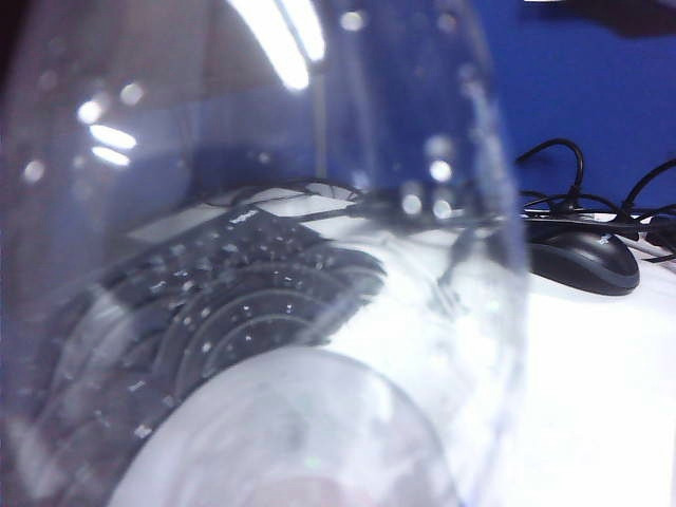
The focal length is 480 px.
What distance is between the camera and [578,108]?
1.713 ft

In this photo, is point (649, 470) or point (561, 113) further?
point (561, 113)

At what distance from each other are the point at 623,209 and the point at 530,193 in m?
0.118

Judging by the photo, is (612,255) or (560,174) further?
(560,174)

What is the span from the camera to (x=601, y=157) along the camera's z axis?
530mm

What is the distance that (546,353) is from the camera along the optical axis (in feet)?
0.958

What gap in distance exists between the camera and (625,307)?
0.333m

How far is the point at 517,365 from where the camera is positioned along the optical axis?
281mm

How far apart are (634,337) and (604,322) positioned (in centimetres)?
1.9

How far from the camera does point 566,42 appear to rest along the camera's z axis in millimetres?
503

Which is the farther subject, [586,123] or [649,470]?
[586,123]

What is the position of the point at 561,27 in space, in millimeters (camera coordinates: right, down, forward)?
(223, -236, 500)

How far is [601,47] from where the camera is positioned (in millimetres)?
490

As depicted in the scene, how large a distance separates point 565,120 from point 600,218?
132 millimetres

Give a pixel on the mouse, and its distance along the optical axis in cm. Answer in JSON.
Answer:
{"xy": [583, 261], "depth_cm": 34.3}

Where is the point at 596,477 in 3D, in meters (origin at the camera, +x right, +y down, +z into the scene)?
(0.113, 0.101, 0.218)

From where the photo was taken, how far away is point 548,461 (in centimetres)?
22.6

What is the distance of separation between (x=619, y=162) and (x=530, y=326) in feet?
1.021
